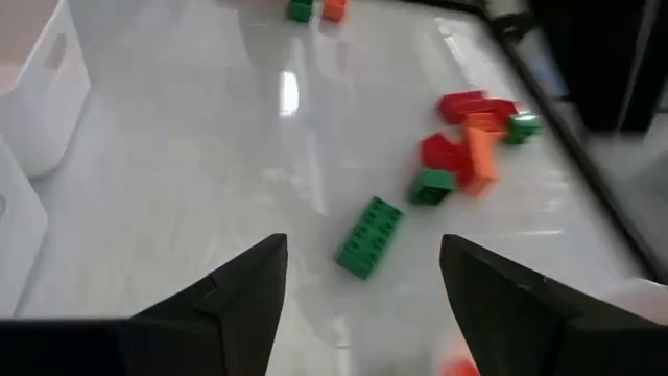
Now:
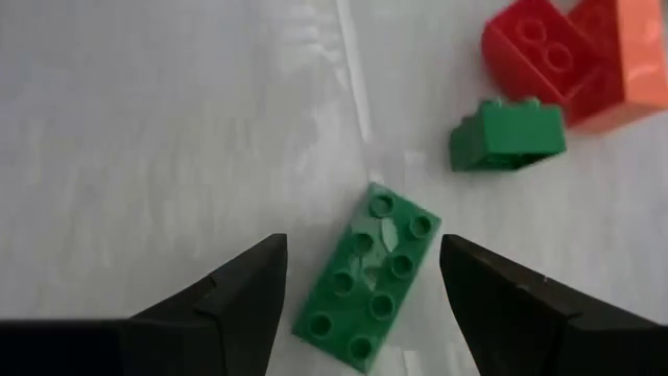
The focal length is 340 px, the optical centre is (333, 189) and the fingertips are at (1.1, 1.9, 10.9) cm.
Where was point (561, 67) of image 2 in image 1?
[452, 161]
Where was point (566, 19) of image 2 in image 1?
[453, 144]
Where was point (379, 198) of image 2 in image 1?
[377, 202]
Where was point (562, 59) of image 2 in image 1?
[453, 159]
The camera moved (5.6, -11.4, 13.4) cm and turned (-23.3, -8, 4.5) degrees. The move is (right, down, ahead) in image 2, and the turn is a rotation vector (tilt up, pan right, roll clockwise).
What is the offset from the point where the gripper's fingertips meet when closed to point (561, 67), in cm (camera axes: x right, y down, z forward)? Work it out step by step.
Match in image 1: (452, 161)
Lens distortion: small
Without the rotation = (452, 161) rotated by (23.3, 8, -4.5) degrees = (521, -14)
Disparity in y = -14 - 67 = -81 px
Pixels from centre = -14 - 189 = -203 px
Depth = (focal length * move down - pixels from centre * move ahead) / disparity = (340 * (-11.4) - (-203) * 13.4) / (-81) = (-3876 - (-2720.2)) / (-81) = -1155.8 / (-81) = 14.3 cm
Right of the camera = (x - centre x) * depth / focal length = (561 - 333) * 14.3 / 340 = 9.6 cm
Down from the camera = (y - centre y) * depth / focal length = (67 - 189) * 14.3 / 340 = -5.1 cm
Offset = (right, down, depth) - fingertips = (9.6, -5.1, 14.3) - (1.1, 1.9, 10.9) = (8.5, -7.0, 3.4) cm
Between the fingers? no
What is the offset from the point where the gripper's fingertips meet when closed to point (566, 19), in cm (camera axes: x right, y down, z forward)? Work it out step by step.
Match in image 1: (453, 144)
Lens distortion: small
Without the rotation = (453, 144) rotated by (23.3, 8, -4.5) degrees = (525, -38)
Disparity in y = -38 - 19 = -57 px
Pixels from centre = -38 - 189 = -227 px
Depth = (focal length * move down - pixels from centre * move ahead) / disparity = (340 * (-11.4) - (-227) * 13.4) / (-57) = (-3876 - (-3041.8)) / (-57) = -834.2 / (-57) = 14.6 cm
Right of the camera = (x - centre x) * depth / focal length = (566 - 333) * 14.6 / 340 = 10.0 cm
Down from the camera = (y - centre y) * depth / focal length = (19 - 189) * 14.6 / 340 = -7.3 cm
Offset = (right, down, depth) - fingertips = (10.0, -7.3, 14.6) - (1.1, 1.9, 10.9) = (8.9, -9.2, 3.7) cm
Between the fingers? no
